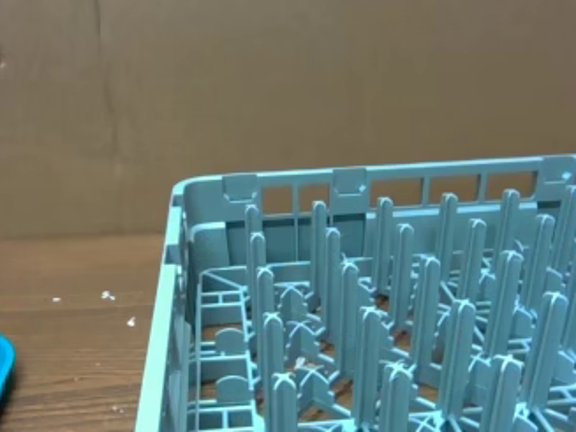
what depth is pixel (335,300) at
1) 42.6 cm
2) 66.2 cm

1

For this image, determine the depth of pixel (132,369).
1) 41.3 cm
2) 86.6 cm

1

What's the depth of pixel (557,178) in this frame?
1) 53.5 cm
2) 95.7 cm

1

